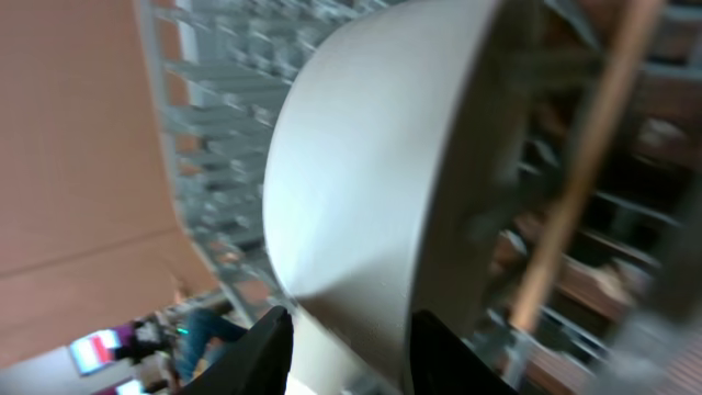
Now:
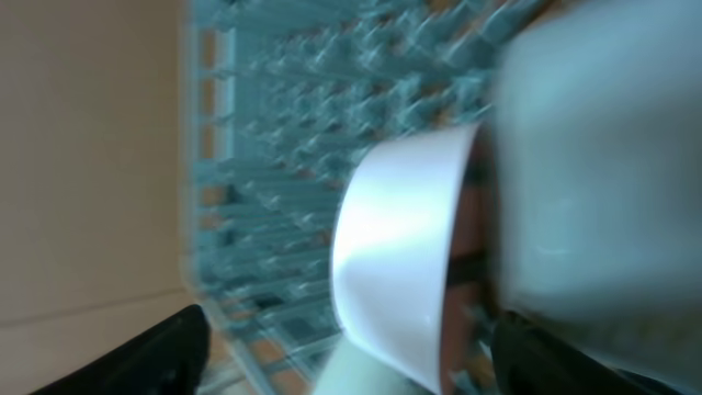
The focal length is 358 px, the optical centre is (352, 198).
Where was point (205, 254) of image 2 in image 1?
[189, 201]
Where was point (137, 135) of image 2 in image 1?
[102, 82]
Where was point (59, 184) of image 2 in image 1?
[31, 140]
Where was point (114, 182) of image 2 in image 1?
[88, 133]
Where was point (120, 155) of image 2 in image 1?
[87, 105]
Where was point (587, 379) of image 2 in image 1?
on the gripper
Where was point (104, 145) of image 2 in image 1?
[69, 96]
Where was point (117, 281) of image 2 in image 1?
[111, 227]
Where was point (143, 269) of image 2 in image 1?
[133, 214]
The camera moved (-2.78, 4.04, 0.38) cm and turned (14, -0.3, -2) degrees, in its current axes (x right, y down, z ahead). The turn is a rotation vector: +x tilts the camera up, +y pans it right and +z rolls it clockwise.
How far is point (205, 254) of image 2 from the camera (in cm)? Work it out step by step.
In image 1: (189, 201)
Lens distortion: small
With the camera's turn undone = (189, 201) rotated by (-14, 0.3, 2) degrees = (185, 284)
Parallax in y = 284 - 254 = 30 px
Pixels from centre = 284 - 198 = 86 px
Depth = (focal length · move down - pixels from centre · move ahead) / parallax = (358 · 4.04 - 86 · 0.38) / 30 = (1446.32 - 32.68) / 30 = 1413.64 / 30 = 47.1 cm
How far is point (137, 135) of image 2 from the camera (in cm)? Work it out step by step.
In image 1: (102, 82)
Lens distortion: small
With the camera's turn undone = (102, 82) rotated by (-14, 0.3, 2) degrees = (119, 165)
Parallax in y = 165 - 135 = 30 px
Pixels from centre = 165 - 198 = -33 px
Depth = (focal length · move down - pixels from centre · move ahead) / parallax = (358 · 4.04 - (-33) · 0.38) / 30 = (1446.32 - (-12.54)) / 30 = 1458.86 / 30 = 48.6 cm
